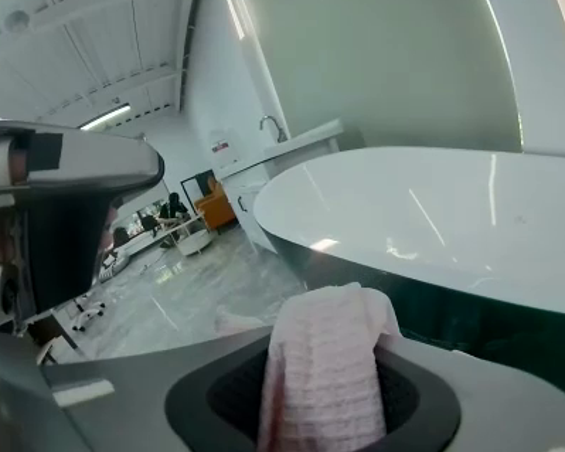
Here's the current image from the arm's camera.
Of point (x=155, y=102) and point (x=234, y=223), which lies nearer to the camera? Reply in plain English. Point (x=234, y=223), by the look of it.
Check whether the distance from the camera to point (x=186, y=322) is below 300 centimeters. yes
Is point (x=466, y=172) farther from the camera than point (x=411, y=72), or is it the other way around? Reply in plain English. Point (x=411, y=72), by depth.
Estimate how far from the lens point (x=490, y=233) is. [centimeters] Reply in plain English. I'd say 52.0 centimeters.
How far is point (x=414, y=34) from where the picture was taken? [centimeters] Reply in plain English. It's 59.7 centimeters away.
